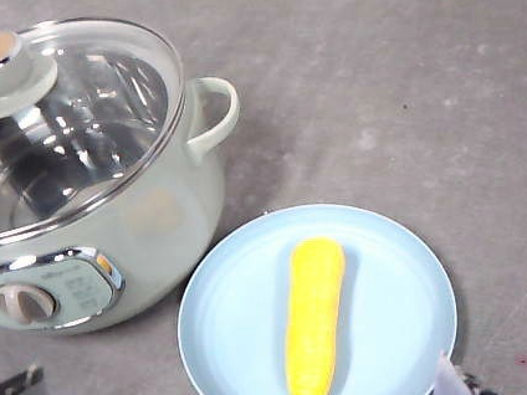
(1) If the plate at <398, 288> is the target, which direction of camera turn would worsen the aim, right or left? Answer in JSON.
Solution: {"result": "left"}
(2) To move the plate at <398, 288> toward the middle of the image, do I slide it left or right? Answer in JSON.
Solution: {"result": "left"}
